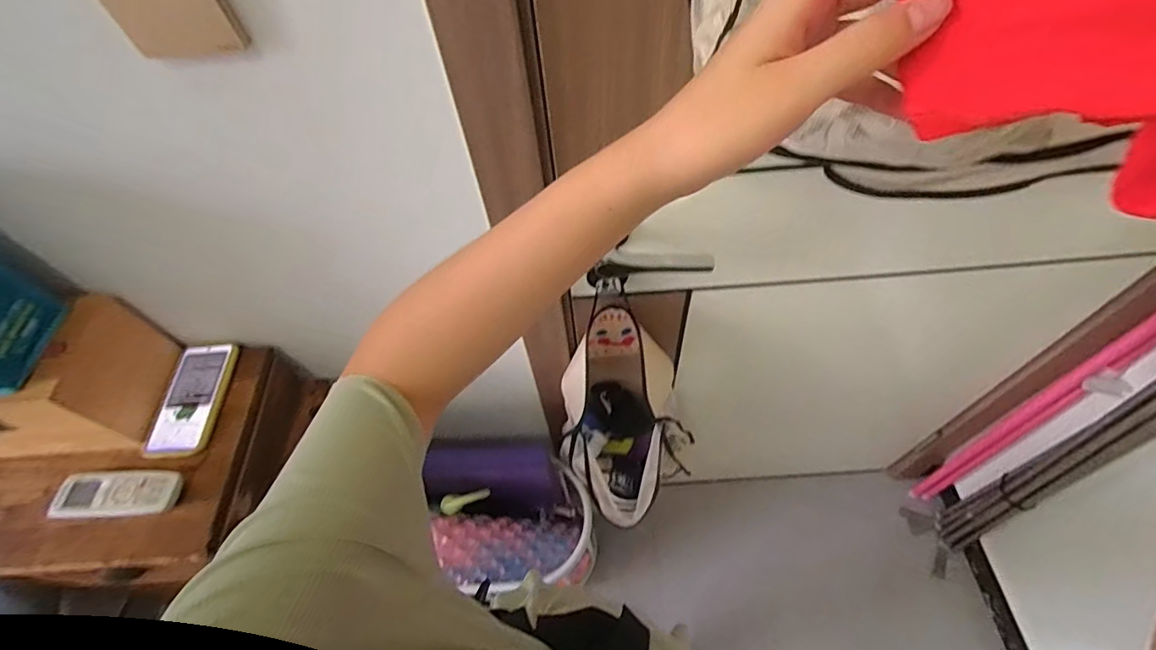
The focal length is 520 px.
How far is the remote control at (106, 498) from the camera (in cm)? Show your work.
Edges: (53, 497), (181, 491)
Physical size across the view ≈ 16.4 cm
Size in pixels = √((181 - 53)² + (497 - 491)²) = 128 px
Depth = focal length × physical size / size in pixels = 520 × 16.4 / 128 = 66.6 cm
